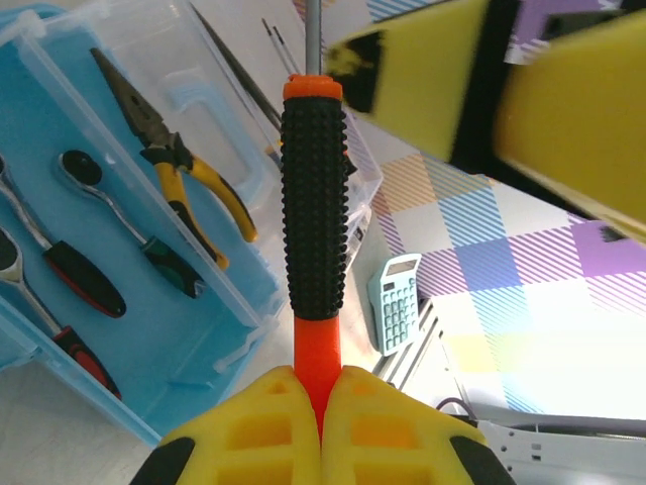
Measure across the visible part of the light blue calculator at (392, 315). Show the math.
Physical size ≈ 14.6 cm
Edges: (391, 355), (395, 257)
Apparent size = √((395 - 391)² + (355 - 257)²) = 98 px
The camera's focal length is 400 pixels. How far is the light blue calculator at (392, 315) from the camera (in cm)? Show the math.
Distance = focal length × physical size / apparent size = 400 × 14.6 / 98 = 59.6 cm
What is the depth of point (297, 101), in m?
0.07
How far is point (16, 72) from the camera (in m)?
0.28
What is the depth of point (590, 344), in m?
0.63
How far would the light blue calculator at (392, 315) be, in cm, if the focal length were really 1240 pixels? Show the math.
Distance = focal length × physical size / apparent size = 1240 × 14.6 / 98 = 184.7 cm
